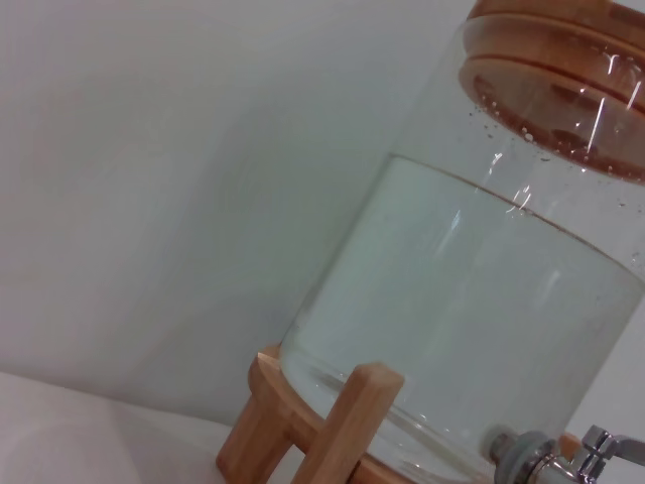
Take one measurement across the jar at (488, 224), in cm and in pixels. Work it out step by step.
Physical size ~ 13.3 cm
Endpoints: (384, 166), (634, 307)
Size in the image = sqrt((634 - 384)**2 + (307 - 166)**2) = 287 px
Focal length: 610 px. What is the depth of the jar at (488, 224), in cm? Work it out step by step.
Distance from the camera = focal length * physical size / size in the image = 610 * 13.3 / 287 = 28.3 cm
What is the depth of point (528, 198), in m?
0.269
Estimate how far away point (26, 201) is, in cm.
38.8
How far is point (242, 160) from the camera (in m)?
0.431
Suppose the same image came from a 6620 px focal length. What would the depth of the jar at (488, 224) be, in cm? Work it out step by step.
Distance from the camera = focal length * physical size / size in the image = 6620 * 13.3 / 287 = 306.8 cm
